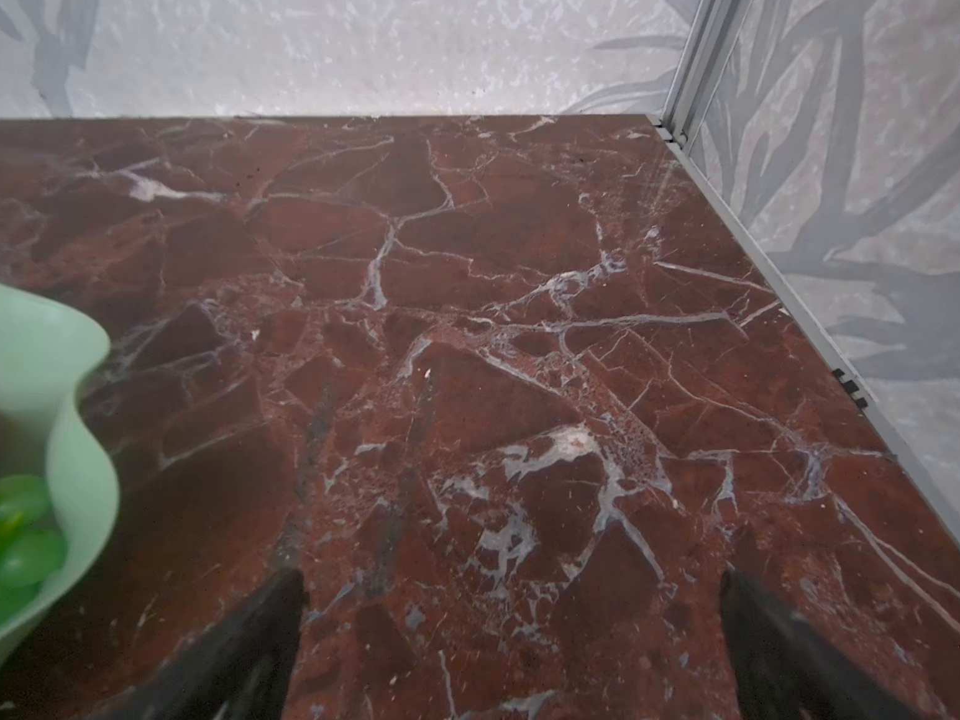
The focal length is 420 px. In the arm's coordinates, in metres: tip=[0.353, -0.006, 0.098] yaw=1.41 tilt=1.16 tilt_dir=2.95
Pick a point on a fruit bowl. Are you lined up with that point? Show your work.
Fruit bowl: at (13, 351)
Going straight down, the gripper lands at: (486, 645)
Offset right in the image ≈ -0.188 m
Offset up in the image ≈ 0.086 m
Image right, in the arm's axes = (cos(yaw), sin(yaw)) = (cos(1.41), sin(1.41)) = (0.160, 0.987)
Image up, in the arm's axes = (-sin(yaw), cos(yaw)) = (-0.987, 0.160)
Move = offset right * image right + offset up * image up = -0.188 * (0.160, 0.987) + 0.086 * (-0.987, 0.160) = (-0.115, -0.172) m
New position = tip + move = (0.353, -0.006) + (-0.115, -0.172) = (0.238, -0.178) m
Distance to move = sqrt((-0.115)^2 + (-0.172)^2) = 0.207 m
Lined up (within 0.02 m)? 0.207 >= 0.02, so no
